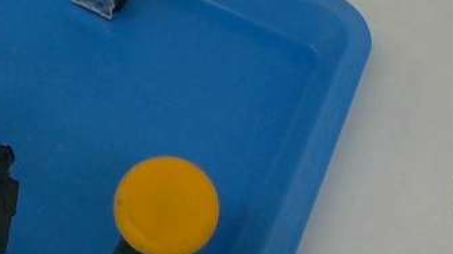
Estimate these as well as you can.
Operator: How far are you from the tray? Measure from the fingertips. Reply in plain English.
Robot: The separation between the fingertips and the tray measures 9.0in.
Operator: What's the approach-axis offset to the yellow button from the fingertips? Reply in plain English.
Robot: In the pointing direction, the distance still to close between the jaws and the yellow button is 2.5in.
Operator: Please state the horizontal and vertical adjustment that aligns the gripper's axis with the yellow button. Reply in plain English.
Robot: The gripper is lined up with the yellow button once it moves 0.7in to the left and 2.9in down.
